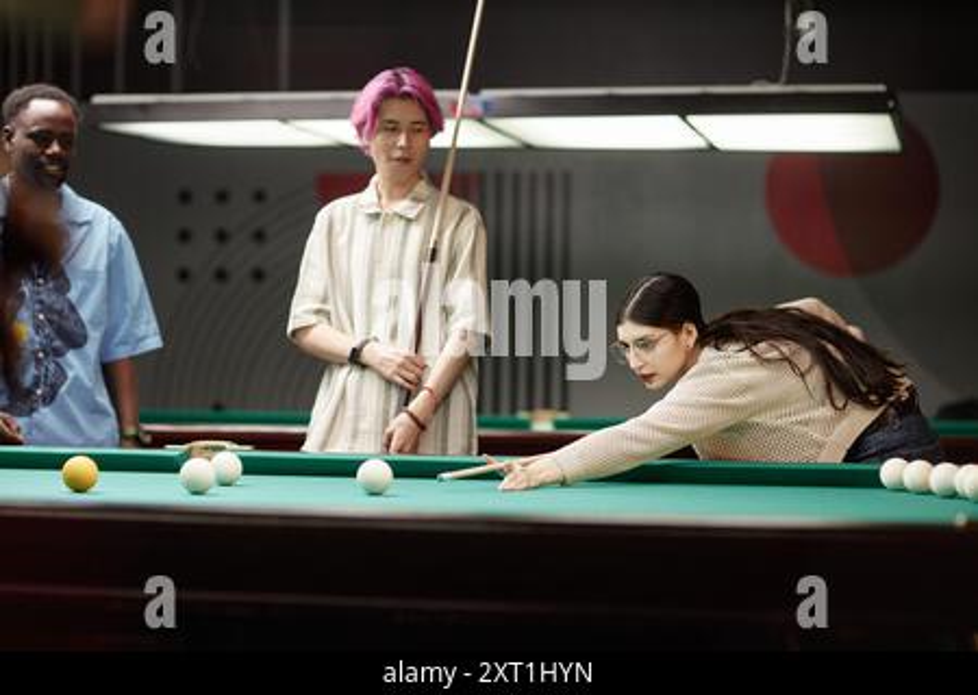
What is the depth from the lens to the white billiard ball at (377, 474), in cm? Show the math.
Opposite edges: (355, 476), (394, 476)
Real size parallel to the image plane ≈ 6.7 cm
Size in pixels = 394 − 355 = 39 px
Focal length ≈ 1630 px
Distance = focal length × real size / size in pixels = 1630 × 6.7 / 39 = 280.0 cm
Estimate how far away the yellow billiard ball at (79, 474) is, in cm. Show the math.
Opposite edges: (79, 455), (79, 493)
Real size parallel to the image plane ≈ 6.6 cm
Size in pixels = 493 − 455 = 38 px
Distance = focal length × real size / size in pixels = 1630 × 6.6 / 38 = 283.1 cm
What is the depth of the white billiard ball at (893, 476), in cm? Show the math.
Opposite edges: (893, 458), (893, 490)
Real size parallel to the image plane ≈ 5.9 cm
Size in pixels = 490 − 458 = 32 px
Distance = focal length × real size / size in pixels = 1630 × 5.9 / 32 = 300.5 cm
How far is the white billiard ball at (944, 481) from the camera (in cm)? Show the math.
Opposite edges: (944, 463), (944, 496)
Real size parallel to the image plane ≈ 6.0 cm
Size in pixels = 496 − 463 = 33 px
Distance = focal length × real size / size in pixels = 1630 × 6.0 / 33 = 296.4 cm
